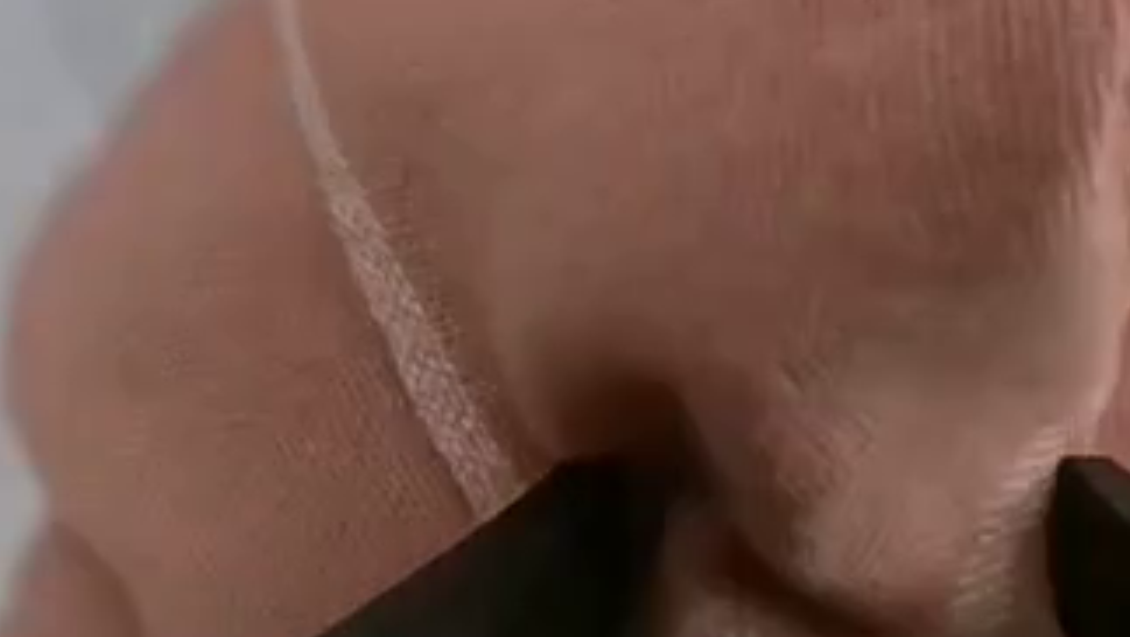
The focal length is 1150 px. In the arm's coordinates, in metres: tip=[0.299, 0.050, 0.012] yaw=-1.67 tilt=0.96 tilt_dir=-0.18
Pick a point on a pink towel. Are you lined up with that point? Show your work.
Pink towel: pixel (809, 523)
Going straight down, the gripper lands at: (847, 513)
Error right in the image ≈ -0.005 m
Error up in the image ≈ -0.006 m
Image right, in the arm's axes = (cos(yaw), sin(yaw)) = (cos(-1.67), sin(-1.67)) = (-0.099, -0.995)
Image up, in the arm's axes = (-sin(yaw), cos(yaw)) = (0.995, -0.099)
Move = error right × image right + error up × image up = -0.005 × (-0.099, -0.995) + (-0.006) × (0.995, -0.099) = (-0.005, 0.006) m
New position = tip + move = (0.299, 0.050) + (-0.005, 0.006) = (0.294, 0.056) m
Distance to move = √((-0.005)² + 0.006²) = 0.008 m
Lined up (within 0.02 m)? 0.008 < 0.02, so yes
